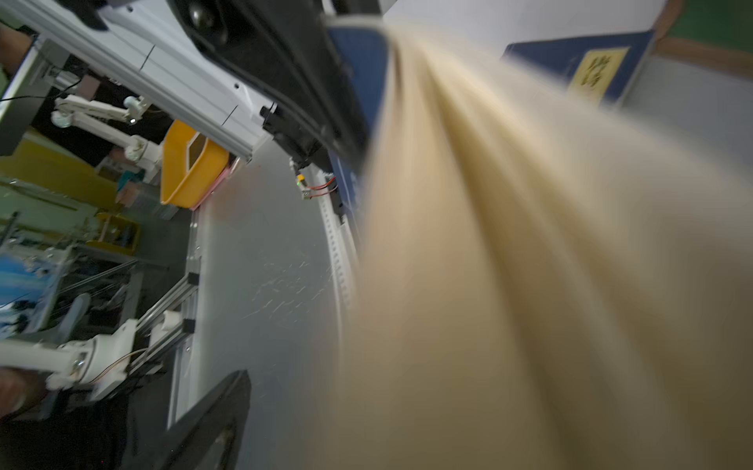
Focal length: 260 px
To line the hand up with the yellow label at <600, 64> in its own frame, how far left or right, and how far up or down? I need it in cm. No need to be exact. 22 cm to the right, 11 cm up.
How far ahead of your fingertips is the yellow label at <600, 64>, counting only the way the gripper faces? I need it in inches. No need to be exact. Approximately 9 in.
